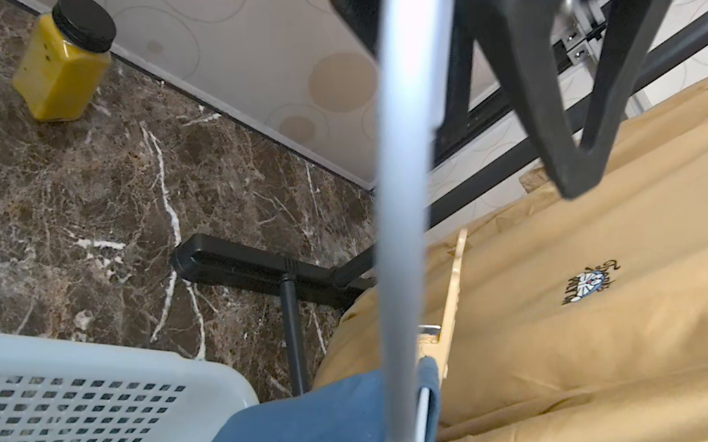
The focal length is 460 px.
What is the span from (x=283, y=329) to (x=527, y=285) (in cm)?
27.2

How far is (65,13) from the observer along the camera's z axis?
1.324 feet

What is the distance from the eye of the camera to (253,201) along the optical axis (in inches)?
23.92

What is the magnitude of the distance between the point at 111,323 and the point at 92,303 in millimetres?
22

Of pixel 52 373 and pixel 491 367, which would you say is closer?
pixel 52 373

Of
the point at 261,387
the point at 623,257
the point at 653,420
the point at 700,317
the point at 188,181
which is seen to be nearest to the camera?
the point at 653,420

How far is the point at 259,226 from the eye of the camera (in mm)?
593

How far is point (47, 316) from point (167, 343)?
94 millimetres

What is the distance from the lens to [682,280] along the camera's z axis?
24.9 cm

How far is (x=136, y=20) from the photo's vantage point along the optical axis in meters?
0.611

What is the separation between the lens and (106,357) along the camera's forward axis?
0.947 feet

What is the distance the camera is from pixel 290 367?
489 mm

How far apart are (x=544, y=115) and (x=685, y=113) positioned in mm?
404

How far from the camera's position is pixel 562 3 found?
0.363ft

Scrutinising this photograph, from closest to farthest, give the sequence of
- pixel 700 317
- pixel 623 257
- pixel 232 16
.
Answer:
pixel 700 317 < pixel 623 257 < pixel 232 16

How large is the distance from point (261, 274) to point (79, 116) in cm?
22.0

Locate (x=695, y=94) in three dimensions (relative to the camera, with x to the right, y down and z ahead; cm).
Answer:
(34.1, -11.6, 44.4)

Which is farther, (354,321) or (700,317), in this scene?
(354,321)

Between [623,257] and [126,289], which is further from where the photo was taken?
[126,289]

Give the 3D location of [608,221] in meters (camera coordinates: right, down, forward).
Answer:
(0.210, 0.001, 0.361)

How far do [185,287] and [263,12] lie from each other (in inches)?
13.37

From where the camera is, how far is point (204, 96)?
0.706 meters

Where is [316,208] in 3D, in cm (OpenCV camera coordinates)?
(-5.1, -1.3, 69.7)
